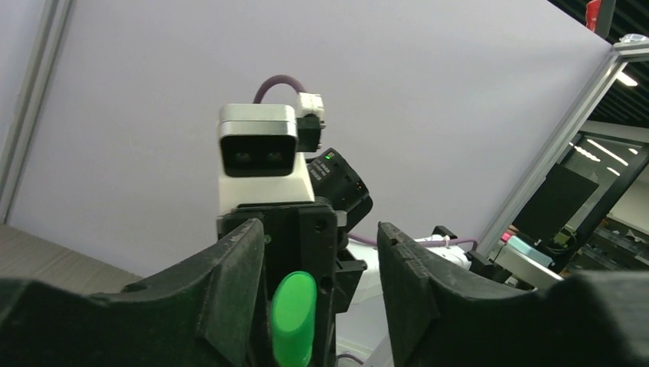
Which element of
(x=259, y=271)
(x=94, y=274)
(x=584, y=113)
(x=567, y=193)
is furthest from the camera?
(x=567, y=193)

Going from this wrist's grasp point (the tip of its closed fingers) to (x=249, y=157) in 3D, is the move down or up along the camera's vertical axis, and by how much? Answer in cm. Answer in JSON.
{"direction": "up", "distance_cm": 3.4}

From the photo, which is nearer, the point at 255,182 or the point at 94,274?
the point at 255,182

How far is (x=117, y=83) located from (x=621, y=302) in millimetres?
788

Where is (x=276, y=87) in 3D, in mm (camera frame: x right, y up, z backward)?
(-97, 201, -676)

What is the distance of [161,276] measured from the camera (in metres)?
0.083

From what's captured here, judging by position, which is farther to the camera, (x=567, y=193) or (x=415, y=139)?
(x=567, y=193)

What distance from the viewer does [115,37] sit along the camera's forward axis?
62.6 cm

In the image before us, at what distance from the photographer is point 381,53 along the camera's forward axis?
672 millimetres

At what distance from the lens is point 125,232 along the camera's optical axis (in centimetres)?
74.2

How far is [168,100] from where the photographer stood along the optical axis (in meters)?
0.667

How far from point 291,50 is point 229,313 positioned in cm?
64.1

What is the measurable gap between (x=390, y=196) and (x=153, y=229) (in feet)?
1.791

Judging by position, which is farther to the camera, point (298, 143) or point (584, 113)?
point (584, 113)

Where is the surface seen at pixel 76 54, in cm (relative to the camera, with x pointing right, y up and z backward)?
(-47.7, 25.2, -62.9)

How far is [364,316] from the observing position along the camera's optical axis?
0.863 metres

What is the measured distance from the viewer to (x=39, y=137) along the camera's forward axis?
26.32 inches

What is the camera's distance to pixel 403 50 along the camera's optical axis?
673mm

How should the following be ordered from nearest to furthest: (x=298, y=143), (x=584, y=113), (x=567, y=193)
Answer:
(x=298, y=143)
(x=584, y=113)
(x=567, y=193)

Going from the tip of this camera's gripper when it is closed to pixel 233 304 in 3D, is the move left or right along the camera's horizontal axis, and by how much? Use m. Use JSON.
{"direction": "left", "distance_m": 0.025}

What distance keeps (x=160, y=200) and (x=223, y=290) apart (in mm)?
719

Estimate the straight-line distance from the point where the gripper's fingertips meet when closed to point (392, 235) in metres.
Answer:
0.041

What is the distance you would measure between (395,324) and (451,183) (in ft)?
2.350

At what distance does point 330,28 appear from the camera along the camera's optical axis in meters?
0.651

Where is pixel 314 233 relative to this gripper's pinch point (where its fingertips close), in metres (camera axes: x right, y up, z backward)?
(-0.003, -0.009, -0.036)

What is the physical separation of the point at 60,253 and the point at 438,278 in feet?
2.788

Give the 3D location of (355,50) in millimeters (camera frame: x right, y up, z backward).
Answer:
(63, 274, -666)
